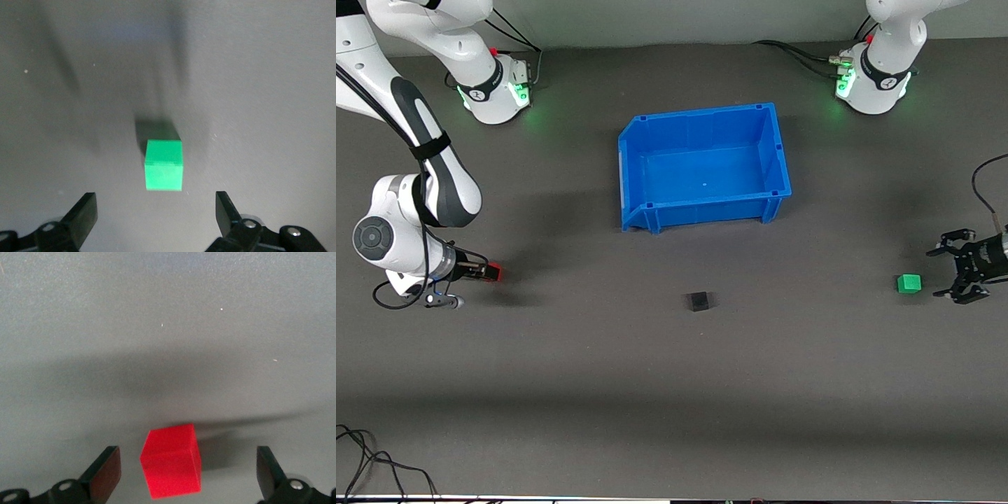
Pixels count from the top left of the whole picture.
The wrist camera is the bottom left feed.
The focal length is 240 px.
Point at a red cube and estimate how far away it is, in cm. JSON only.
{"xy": [171, 461], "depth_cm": 14.4}
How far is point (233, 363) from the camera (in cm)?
17.2
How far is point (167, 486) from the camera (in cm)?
14.8
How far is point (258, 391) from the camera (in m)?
0.18
